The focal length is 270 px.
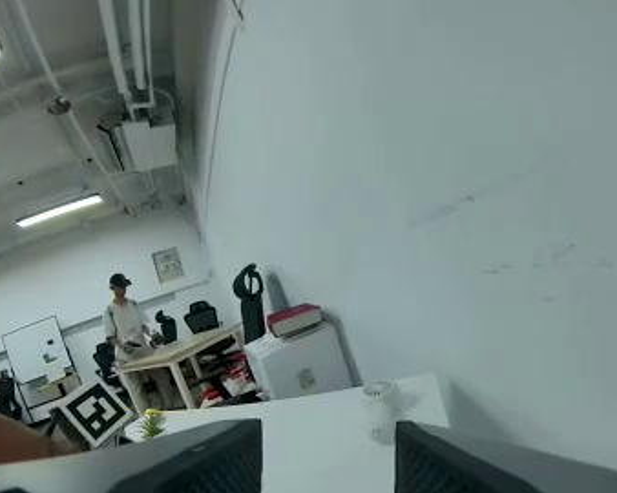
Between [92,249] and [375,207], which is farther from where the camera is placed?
[92,249]

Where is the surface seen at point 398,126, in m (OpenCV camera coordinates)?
(0.164, -0.226, 0.488)

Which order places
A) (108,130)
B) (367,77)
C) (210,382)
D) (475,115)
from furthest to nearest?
(108,130) → (210,382) → (367,77) → (475,115)

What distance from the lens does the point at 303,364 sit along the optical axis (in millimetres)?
823

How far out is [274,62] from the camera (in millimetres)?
839

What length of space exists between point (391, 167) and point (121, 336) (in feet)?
10.278

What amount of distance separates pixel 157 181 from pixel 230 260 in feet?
8.059

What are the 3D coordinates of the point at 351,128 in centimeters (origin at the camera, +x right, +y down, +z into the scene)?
(9.4, -26.9, 61.0)

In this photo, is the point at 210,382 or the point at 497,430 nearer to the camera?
the point at 497,430

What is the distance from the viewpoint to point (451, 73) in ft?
1.199

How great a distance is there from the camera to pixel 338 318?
0.894 m

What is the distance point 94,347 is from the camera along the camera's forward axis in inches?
149.87

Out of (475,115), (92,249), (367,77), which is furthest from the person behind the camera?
(92,249)

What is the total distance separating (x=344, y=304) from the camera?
2.750ft

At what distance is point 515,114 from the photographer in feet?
0.983

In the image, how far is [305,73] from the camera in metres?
0.707

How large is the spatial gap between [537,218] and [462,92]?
0.213 meters

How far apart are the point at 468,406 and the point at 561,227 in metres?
0.404

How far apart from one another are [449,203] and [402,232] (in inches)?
5.23

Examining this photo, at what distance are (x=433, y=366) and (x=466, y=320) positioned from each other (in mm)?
163

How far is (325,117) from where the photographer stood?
0.684 meters

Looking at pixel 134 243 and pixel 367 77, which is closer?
pixel 367 77

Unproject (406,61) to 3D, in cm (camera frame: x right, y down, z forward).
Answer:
(16.3, -32.8, 43.0)
